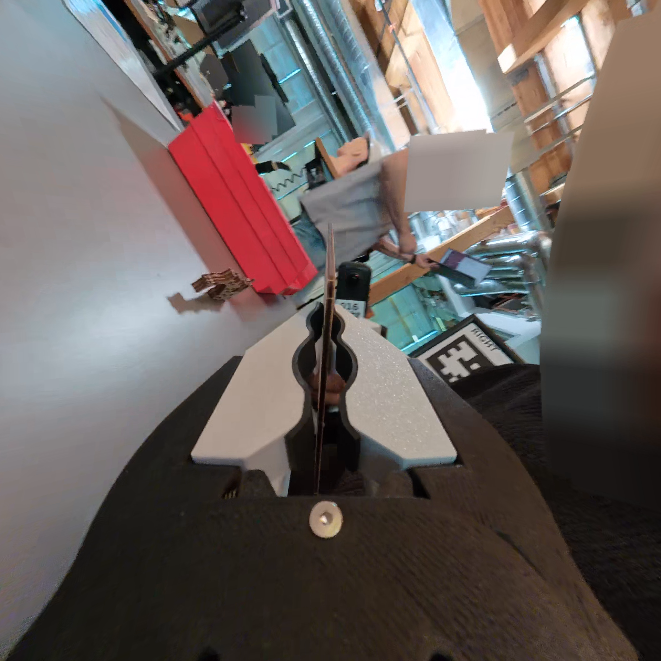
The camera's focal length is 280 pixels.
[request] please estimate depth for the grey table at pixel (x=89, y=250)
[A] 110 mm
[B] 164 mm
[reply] B
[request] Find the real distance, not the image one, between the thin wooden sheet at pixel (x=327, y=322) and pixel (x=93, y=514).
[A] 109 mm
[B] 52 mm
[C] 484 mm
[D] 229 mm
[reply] A
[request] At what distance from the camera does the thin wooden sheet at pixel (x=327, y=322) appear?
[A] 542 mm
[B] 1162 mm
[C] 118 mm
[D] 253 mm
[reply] C
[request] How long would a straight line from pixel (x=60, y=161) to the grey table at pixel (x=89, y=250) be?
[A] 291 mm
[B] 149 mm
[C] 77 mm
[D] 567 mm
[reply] C
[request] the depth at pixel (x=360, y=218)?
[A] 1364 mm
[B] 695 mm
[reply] A
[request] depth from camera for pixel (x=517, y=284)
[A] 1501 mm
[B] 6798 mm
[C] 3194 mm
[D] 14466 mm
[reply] C
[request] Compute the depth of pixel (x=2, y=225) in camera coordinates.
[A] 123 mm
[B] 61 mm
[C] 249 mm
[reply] A
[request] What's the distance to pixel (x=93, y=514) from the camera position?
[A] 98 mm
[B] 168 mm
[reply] A
